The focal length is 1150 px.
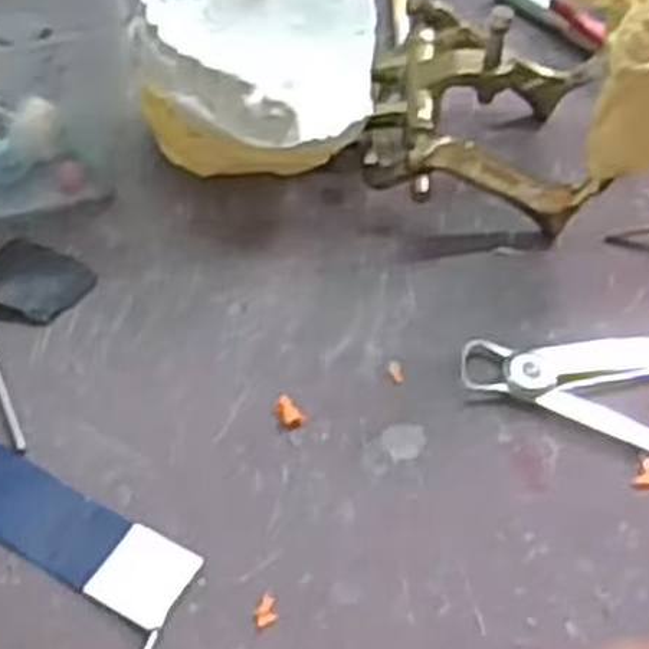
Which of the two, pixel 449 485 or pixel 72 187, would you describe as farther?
pixel 72 187

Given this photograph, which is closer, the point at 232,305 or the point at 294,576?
the point at 294,576

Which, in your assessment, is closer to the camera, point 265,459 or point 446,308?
point 265,459

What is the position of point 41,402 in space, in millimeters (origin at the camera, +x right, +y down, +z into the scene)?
(-70, 19, 278)

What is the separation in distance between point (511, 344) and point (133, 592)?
0.12 metres

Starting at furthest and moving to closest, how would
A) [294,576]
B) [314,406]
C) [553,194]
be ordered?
[553,194] > [314,406] > [294,576]

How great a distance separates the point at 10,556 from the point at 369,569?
0.08 m

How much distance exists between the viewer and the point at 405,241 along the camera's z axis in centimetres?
32.6

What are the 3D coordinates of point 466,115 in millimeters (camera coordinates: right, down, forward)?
(42, -62, 361)

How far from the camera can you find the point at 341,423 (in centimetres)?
28.5

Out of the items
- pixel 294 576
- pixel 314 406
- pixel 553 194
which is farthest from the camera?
pixel 553 194

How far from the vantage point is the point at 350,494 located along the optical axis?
27.4 cm

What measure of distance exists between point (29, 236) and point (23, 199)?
0.43 inches

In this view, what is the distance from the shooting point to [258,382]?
0.952 feet

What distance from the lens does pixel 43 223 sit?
0.31 meters

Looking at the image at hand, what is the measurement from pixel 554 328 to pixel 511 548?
0.225 feet

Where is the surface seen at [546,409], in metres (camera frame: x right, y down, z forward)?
(0.055, 0.022, 0.293)

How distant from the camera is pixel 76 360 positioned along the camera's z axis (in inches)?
11.31

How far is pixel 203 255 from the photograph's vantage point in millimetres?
315

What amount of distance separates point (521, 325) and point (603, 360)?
23 mm

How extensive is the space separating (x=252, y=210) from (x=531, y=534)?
119 mm

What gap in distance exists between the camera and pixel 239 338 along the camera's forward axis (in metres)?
0.30

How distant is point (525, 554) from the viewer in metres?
0.27
